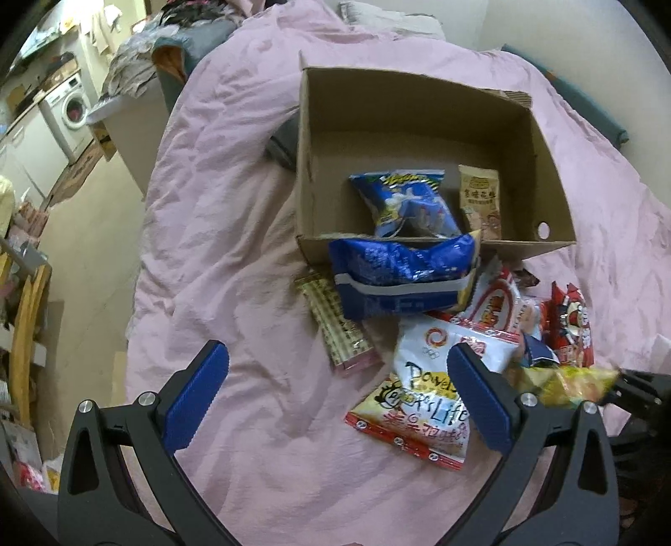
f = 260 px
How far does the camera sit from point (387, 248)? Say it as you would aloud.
sixteen centimetres
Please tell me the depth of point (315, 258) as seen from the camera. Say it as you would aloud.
twenty-two centimetres
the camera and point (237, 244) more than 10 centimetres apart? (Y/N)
Y
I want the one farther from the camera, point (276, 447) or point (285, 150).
point (285, 150)
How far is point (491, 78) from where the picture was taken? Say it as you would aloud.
sixty-two centimetres
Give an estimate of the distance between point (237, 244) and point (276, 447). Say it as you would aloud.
twenty centimetres
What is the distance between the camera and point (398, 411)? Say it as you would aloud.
sixteen centimetres
